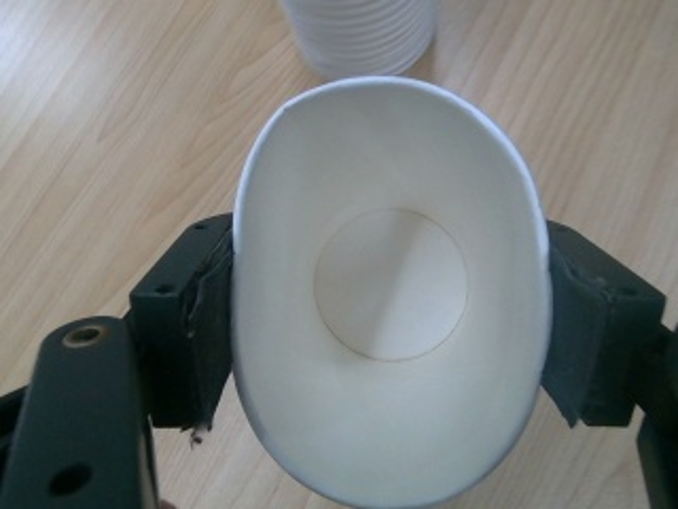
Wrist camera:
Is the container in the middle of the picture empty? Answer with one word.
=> Yes
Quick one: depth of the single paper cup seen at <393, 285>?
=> The camera is separated from the single paper cup seen at <393, 285> by 13 centimeters.
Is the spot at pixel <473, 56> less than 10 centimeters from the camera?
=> No.
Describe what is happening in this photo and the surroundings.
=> A black two-jaw gripper is holding a white paper cup, squeezing its rim into an oval. Another white, ridged object stands behind it on a surface with light wood grain.
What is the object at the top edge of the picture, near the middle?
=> It is a white, ridged object that looks like a stack of nested cups.
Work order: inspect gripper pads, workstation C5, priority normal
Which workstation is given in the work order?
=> Workstation C5
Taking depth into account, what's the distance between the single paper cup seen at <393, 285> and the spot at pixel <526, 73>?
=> Taking depth into account, the single paper cup seen at <393, 285> and the spot at pixel <526, 73> are 15 centimeters apart.
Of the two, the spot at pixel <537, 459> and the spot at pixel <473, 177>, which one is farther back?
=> In terms of distance to the camera, between the spot at pixel <537, 459> and the spot at pixel <473, 177> the larger belongs to the spot at pixel <537, 459>.
